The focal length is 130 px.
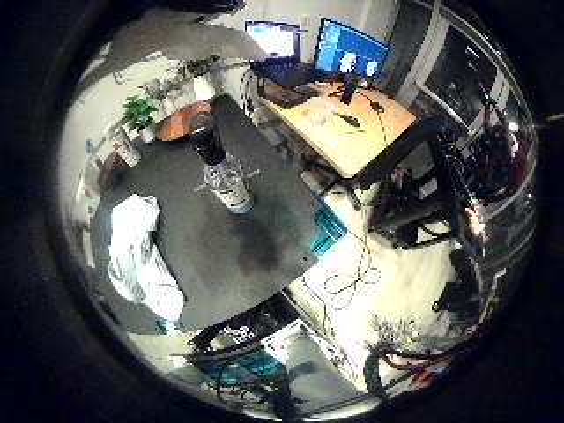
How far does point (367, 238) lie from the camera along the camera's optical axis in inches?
41.68

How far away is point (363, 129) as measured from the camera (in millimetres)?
588

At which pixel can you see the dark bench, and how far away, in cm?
[256,221], 29.2 cm

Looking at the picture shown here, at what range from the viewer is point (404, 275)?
2.834ft

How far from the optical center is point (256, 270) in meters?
0.233

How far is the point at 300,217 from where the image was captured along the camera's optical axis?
1.018ft

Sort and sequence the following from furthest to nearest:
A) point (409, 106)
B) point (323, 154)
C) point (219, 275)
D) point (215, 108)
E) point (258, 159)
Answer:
point (409, 106), point (215, 108), point (323, 154), point (258, 159), point (219, 275)

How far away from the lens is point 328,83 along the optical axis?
3.020 ft

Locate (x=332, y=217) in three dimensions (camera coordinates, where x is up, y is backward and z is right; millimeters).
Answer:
(-103, -337, 86)

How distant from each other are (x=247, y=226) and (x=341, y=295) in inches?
41.10

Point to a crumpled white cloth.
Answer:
(141, 256)

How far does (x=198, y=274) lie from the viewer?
0.660 feet

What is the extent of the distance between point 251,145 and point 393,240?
48.50 inches

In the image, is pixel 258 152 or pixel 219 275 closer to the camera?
pixel 219 275

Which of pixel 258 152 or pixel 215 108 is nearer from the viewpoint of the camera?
pixel 258 152

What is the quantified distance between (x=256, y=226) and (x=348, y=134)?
19.59 inches

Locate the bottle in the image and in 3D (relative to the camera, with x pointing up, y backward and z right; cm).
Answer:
(222, 168), at (1.5, -17.4, -11.0)

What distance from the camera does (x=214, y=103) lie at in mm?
558

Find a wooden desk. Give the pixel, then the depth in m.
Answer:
(353,133), 0.551 m

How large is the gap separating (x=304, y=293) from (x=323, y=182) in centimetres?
99.2

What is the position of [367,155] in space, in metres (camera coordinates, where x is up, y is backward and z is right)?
(0.089, -0.483, 0.267)
